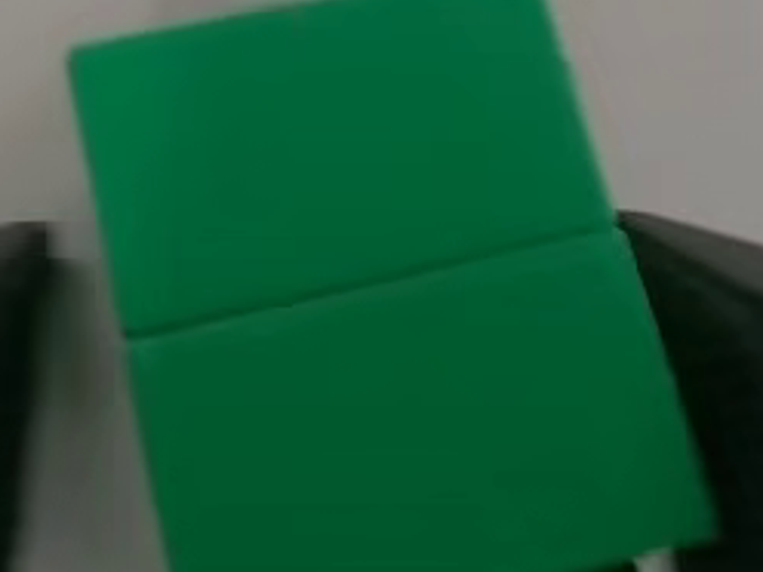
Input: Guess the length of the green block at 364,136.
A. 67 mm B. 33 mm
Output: B. 33 mm
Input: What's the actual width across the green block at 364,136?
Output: 20 mm
